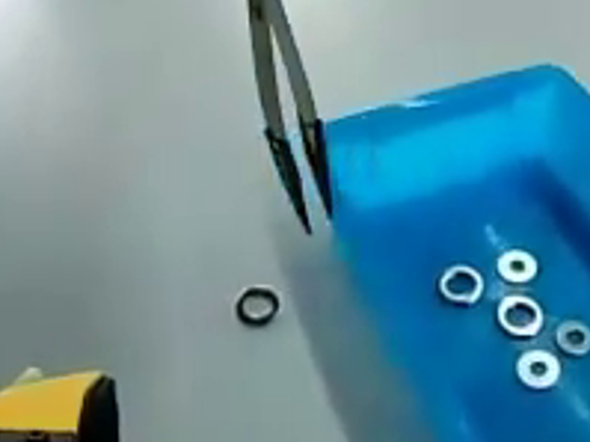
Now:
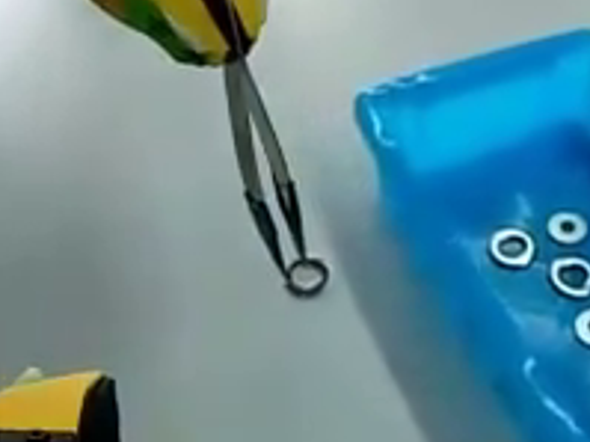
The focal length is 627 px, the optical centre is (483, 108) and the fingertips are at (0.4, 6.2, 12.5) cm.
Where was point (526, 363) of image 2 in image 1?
[465, 404]
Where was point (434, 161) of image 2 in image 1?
[387, 196]
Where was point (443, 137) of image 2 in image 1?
[397, 172]
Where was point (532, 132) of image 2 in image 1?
[489, 167]
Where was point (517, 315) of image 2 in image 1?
[459, 355]
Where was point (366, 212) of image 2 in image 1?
[321, 243]
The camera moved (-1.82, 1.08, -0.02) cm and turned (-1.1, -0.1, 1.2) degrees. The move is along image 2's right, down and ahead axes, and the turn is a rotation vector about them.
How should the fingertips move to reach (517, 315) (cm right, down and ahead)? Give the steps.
Same point in image 1: (459, 355)
Lens distortion: large, but it has little effect on this depth
Corrected for the turn = (459, 355) rotated by (1.1, 0.1, -1.2) degrees = (465, 342)
Disparity in x = 465 - 517 = -52 px
Pixels from centre = 465 - 483 = -18 px
Depth = (focal length · move right - pixels from centre · move ahead) / disparity = (627 · (-1.82) - (-18) · (-0.02)) / (-52) = (-1141.14 - 0.36) / (-52) = -1141.5 / (-52) = 22.0 cm
Right of the camera ≈ 1.2 cm
Down from the camera ≈ 7.5 cm
From the fingertips = (right, down, depth) - fingertips = (1.2, 7.5, 22.0) - (0.4, 6.2, 12.5) = (0.8, 1.3, 9.5) cm
Would the fingertips close on that exact spot? no
